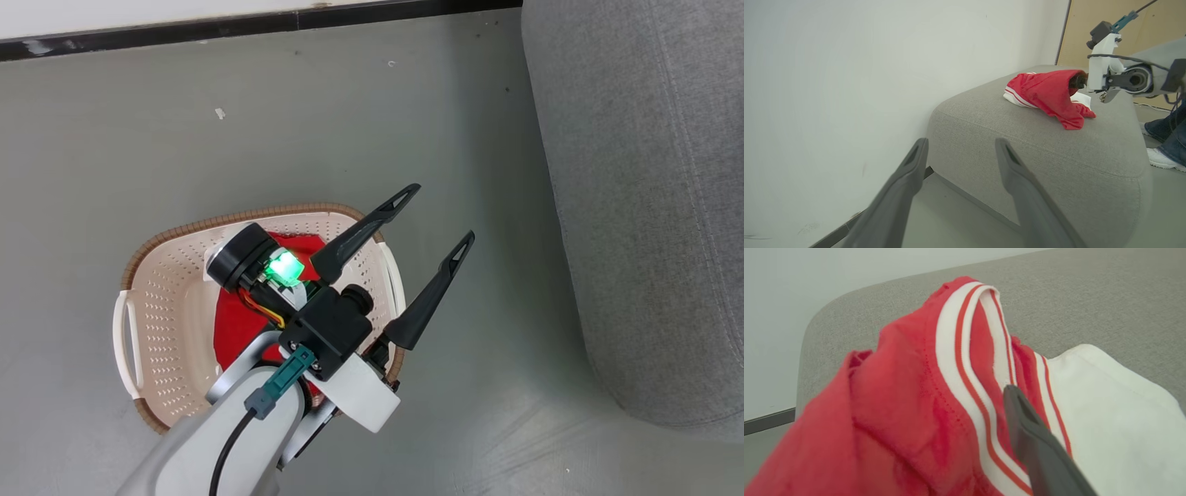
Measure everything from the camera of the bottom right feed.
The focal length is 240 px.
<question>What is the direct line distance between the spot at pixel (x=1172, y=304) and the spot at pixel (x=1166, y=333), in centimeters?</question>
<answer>5.2 centimeters</answer>
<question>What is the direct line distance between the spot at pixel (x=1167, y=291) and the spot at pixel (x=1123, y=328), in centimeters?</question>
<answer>9.9 centimeters</answer>
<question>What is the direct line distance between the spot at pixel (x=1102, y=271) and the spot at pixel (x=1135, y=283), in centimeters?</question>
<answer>4.2 centimeters</answer>
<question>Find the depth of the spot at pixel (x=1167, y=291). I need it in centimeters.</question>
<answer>29.0 centimeters</answer>
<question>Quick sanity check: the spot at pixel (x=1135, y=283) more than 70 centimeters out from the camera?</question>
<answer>no</answer>
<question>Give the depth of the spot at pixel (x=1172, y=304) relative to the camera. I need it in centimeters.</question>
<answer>27.4 centimeters</answer>
